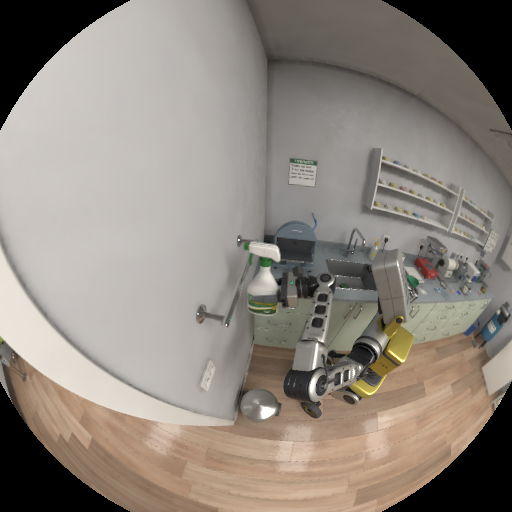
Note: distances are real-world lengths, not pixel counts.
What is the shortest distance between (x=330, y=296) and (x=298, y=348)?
16.1 cm

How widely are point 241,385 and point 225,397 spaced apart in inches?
24.36

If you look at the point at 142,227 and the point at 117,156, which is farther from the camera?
the point at 142,227

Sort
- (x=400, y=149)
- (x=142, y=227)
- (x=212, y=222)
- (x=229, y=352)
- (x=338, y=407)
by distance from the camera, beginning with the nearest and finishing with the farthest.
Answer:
1. (x=142, y=227)
2. (x=212, y=222)
3. (x=229, y=352)
4. (x=400, y=149)
5. (x=338, y=407)

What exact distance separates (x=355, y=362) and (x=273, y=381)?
1166mm

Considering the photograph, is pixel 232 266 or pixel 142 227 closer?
pixel 142 227

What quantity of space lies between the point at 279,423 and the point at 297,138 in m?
2.20

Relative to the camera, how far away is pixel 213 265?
0.43 m

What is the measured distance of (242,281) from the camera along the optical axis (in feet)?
1.51

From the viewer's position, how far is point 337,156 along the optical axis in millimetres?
1019

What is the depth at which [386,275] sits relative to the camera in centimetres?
42.5

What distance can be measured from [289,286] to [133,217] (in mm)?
431

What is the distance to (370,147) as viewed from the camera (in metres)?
0.91

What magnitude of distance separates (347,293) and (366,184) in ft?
2.81

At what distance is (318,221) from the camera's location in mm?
1340

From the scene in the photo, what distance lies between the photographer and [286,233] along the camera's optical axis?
1.12 meters

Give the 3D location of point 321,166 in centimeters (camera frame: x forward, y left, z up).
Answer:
(109.1, -48.6, 66.3)

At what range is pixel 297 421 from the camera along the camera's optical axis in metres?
0.91

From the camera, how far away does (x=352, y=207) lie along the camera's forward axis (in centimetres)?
120.7

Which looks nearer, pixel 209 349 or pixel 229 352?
pixel 209 349

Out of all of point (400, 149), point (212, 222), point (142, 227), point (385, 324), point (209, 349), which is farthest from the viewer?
point (400, 149)

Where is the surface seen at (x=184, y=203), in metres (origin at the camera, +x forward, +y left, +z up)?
(0.266, 0.122, 0.089)

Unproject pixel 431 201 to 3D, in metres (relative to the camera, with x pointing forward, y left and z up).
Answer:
(0.853, -1.489, 0.462)
